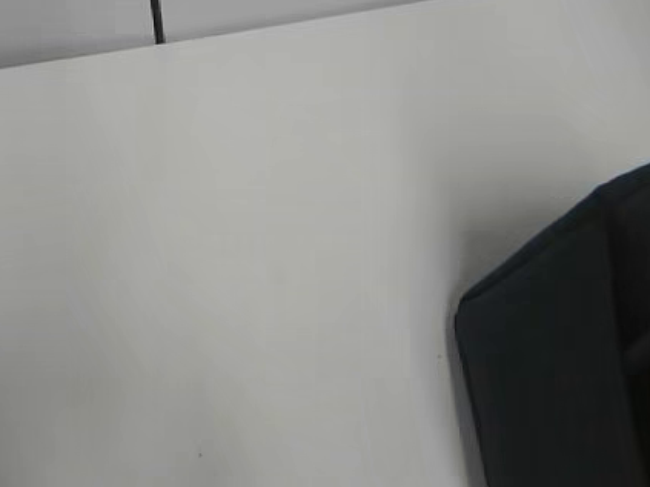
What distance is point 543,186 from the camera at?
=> 20.9 in
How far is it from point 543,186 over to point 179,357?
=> 10.8 in
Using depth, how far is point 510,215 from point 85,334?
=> 11.2 in
